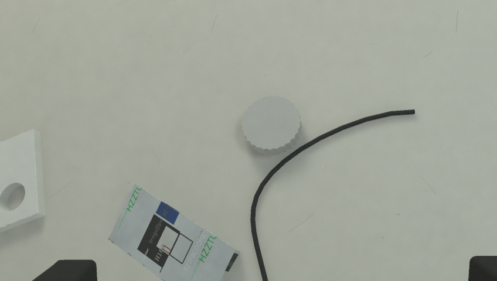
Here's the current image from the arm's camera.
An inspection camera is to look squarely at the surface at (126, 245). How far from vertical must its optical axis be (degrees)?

17

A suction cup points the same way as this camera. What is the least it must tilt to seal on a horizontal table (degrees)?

26

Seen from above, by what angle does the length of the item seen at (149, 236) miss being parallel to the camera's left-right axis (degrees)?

32

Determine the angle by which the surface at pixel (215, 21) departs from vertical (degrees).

90

